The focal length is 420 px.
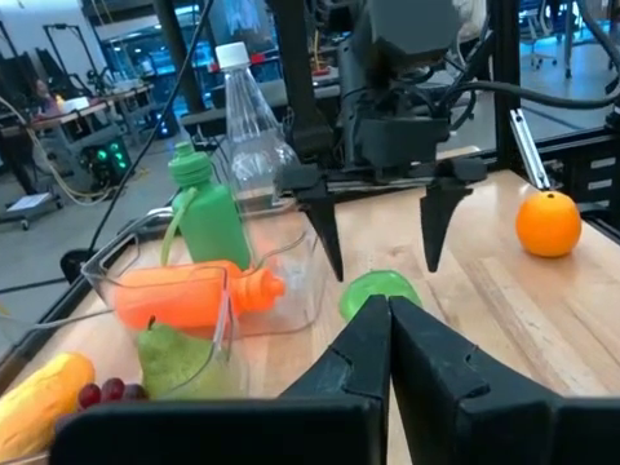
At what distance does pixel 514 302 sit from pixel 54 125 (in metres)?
4.77

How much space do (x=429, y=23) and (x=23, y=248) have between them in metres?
4.02

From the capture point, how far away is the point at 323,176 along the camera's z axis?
34.2 cm

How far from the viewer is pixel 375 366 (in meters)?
0.07

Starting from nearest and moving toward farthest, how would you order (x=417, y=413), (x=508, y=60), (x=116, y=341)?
(x=417, y=413) < (x=116, y=341) < (x=508, y=60)

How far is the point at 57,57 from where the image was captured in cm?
468.6

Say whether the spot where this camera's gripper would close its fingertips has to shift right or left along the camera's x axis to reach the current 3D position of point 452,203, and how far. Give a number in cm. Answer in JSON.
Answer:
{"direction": "right", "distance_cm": 10.5}

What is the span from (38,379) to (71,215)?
416.1 cm

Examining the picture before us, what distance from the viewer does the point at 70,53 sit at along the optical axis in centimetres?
497.3

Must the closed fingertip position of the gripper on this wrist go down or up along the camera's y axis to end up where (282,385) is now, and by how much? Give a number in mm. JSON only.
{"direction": "down", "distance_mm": 123}

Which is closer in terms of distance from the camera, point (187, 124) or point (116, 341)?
point (116, 341)

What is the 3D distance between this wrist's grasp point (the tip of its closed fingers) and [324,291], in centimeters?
41.4

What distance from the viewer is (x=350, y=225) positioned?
0.67m

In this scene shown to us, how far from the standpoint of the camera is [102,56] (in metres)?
5.14

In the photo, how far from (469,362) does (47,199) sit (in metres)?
4.79

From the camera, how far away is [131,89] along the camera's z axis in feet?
16.40

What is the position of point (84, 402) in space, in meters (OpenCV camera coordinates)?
(-0.185, 0.141, 0.359)

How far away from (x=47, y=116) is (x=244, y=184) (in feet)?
14.67

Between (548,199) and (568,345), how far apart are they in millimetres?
178

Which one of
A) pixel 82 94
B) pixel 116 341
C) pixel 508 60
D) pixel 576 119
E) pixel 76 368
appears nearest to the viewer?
pixel 76 368

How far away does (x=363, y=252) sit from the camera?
583 millimetres

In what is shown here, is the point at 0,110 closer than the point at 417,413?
No

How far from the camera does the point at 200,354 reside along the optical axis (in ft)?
1.18

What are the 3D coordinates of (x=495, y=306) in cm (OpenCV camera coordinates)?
(19.3, 7.7, 41.7)

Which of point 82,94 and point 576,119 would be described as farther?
point 82,94

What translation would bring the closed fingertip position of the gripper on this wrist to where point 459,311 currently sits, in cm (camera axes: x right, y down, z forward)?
(13.7, 6.3, 31.7)

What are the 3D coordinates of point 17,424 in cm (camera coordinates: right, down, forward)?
(-23.8, 15.7, 36.0)
